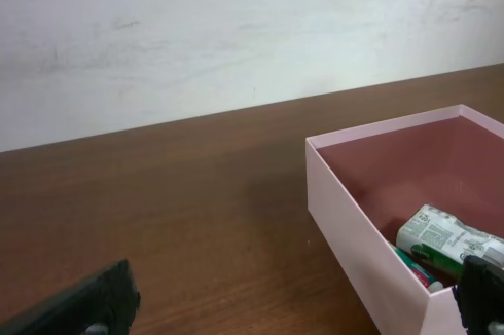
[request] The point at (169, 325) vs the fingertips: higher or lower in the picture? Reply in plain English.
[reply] In the picture, the point at (169, 325) appears lower than the fingertips.
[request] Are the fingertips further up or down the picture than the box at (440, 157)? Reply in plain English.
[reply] The fingertips are further down in the picture.
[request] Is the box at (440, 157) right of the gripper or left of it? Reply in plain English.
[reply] To grasp the box at (440, 157), the jaws have to slide right.
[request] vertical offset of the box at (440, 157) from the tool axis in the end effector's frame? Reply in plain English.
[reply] The TCP, moving up or down in the gripper's frame to center on the box at (440, 157), needs to go 10.3 cm down.
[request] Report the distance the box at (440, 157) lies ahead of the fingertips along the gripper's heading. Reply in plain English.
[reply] Ignoring sideways offset, the box at (440, 157) is ahead of the fingertips along the gripper's pointing direction by 28.9 cm.
